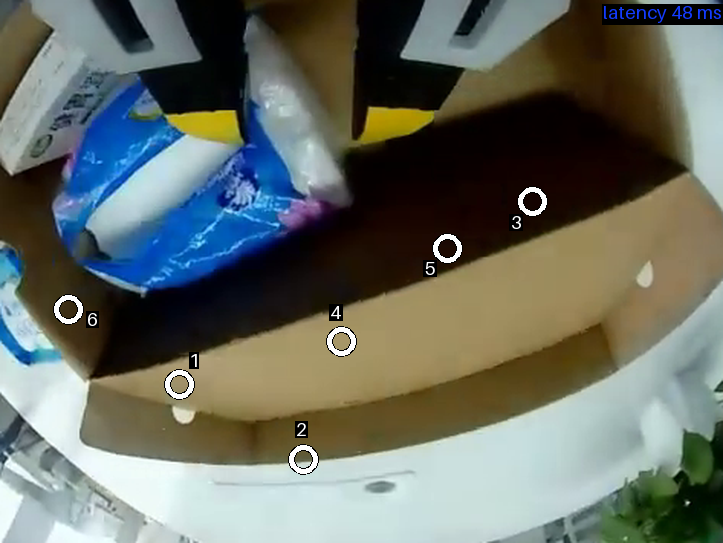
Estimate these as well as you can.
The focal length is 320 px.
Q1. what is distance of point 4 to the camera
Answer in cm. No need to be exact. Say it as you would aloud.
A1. eleven centimetres

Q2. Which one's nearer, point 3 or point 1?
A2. point 3

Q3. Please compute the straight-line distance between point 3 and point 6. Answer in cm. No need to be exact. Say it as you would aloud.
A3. twenty-one centimetres

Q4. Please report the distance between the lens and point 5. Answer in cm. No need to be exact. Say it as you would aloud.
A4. ten centimetres

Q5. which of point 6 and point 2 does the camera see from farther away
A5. point 2

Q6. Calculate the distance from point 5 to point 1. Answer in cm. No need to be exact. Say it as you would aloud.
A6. thirteen centimetres

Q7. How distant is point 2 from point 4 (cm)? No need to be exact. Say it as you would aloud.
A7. sixteen centimetres

